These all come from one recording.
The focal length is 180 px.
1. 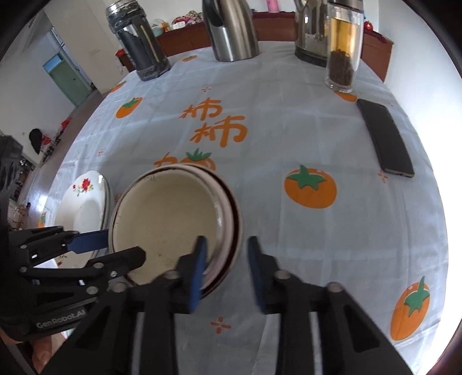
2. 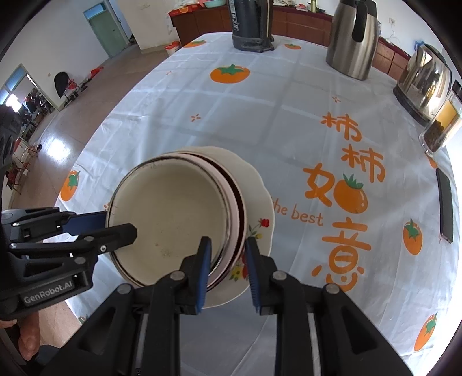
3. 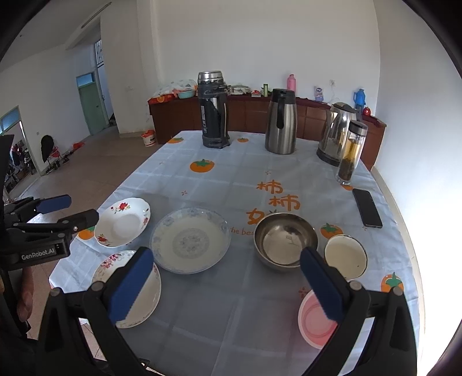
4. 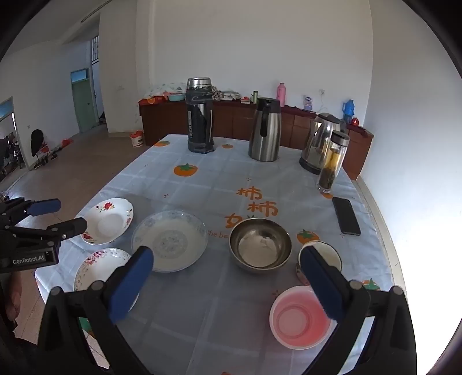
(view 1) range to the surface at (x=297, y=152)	0.21 meters
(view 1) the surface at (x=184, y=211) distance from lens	0.16 meters
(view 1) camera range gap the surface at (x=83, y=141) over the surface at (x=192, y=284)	0.32 meters
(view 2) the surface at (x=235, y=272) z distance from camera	0.15 meters
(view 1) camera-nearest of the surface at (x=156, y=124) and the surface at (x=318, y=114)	the surface at (x=318, y=114)
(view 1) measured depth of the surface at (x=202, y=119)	0.27 meters
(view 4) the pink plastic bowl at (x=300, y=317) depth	0.25 meters
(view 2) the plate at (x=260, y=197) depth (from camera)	0.17 meters
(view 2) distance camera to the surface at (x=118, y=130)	0.32 meters
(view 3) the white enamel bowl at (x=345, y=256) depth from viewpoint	0.30 meters
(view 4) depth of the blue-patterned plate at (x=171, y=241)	0.39 meters
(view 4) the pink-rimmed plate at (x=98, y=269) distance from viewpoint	0.30 meters
